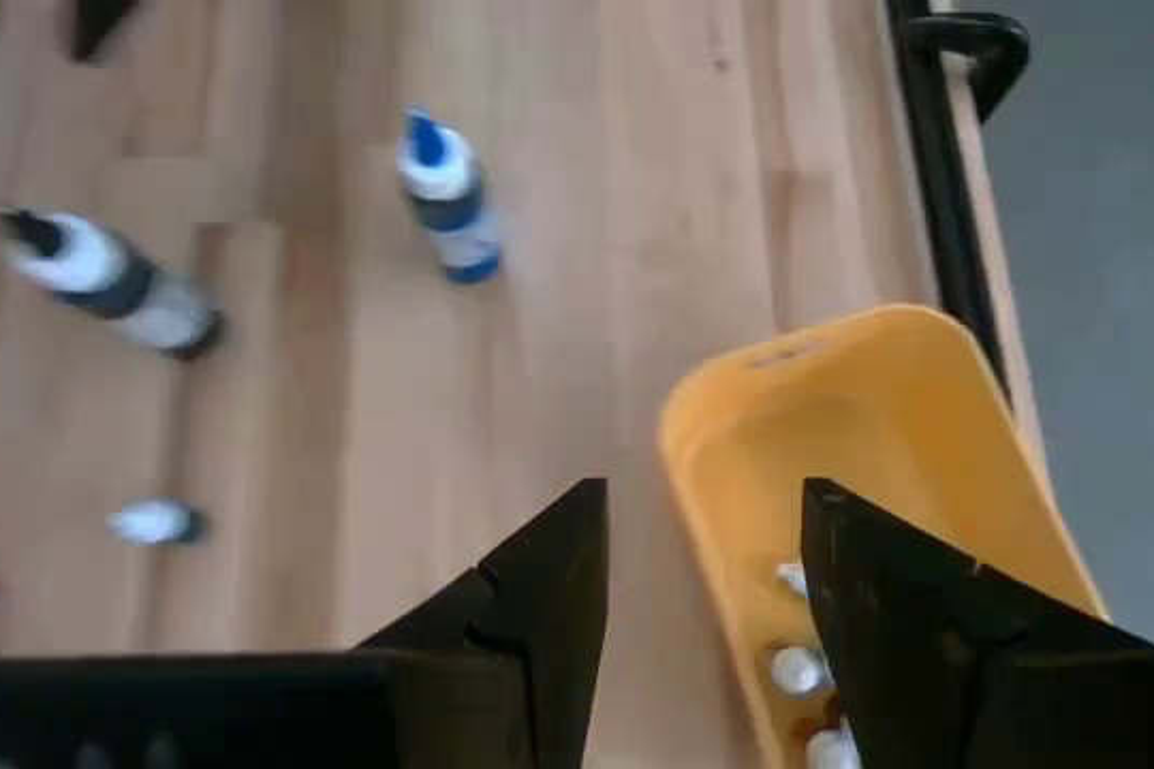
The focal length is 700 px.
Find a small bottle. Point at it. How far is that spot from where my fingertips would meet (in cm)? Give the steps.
Where the fingertips would meet: pixel (713, 504), depth ≈ 10.9 cm
Small bottle: pixel (437, 163), depth ≈ 27.9 cm
Forward = object depth - fingertip depth = 27.9 - 10.9 = 17.0 cm
Right of the fingertips ≈ -9.5 cm
Down from the fingertips ≈ -10.8 cm
Total distance = √(forward² + right² + down²) = √(17.0² + (-9.5)² + (-10.8)²) = 22.3 cm
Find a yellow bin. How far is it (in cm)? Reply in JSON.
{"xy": [855, 402], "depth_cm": 36.2}
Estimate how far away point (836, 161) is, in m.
0.410
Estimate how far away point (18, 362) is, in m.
0.338
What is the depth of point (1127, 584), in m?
1.196
